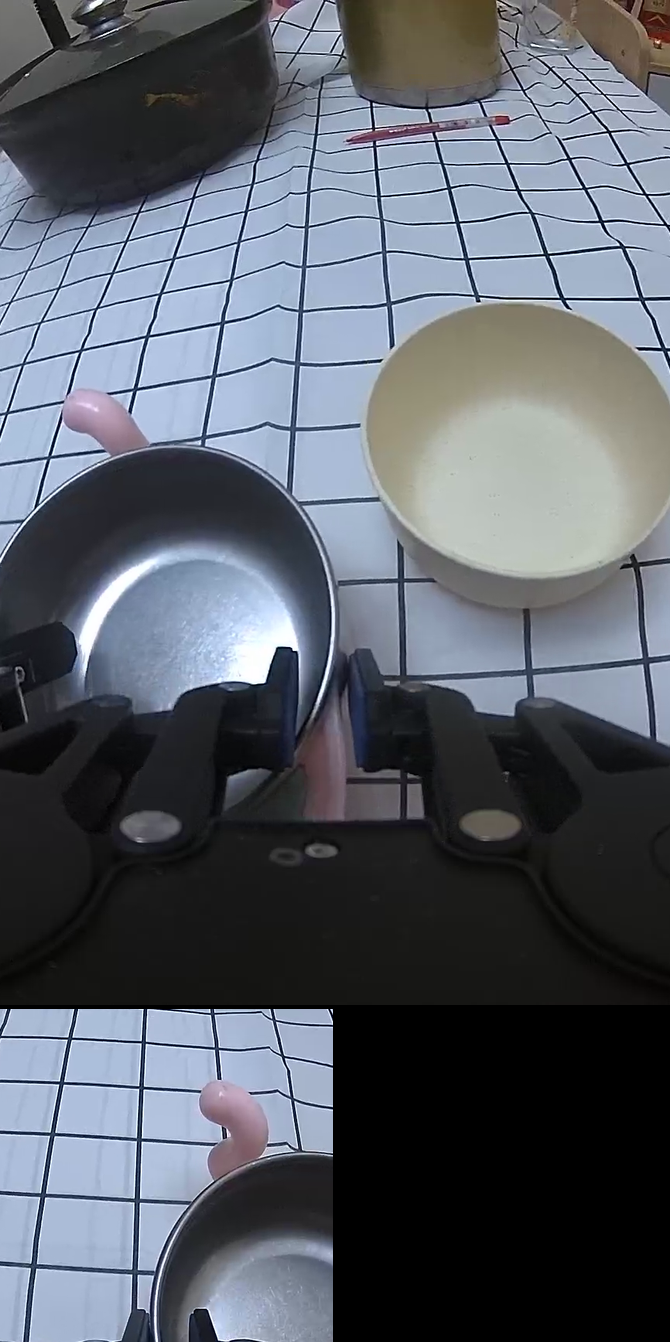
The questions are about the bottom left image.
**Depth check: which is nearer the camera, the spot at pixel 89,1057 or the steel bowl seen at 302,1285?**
the steel bowl seen at 302,1285

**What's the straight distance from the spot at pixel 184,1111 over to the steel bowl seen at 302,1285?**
5.0 in

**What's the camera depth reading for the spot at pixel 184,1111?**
10.6 in

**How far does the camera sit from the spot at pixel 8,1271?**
8.2 in

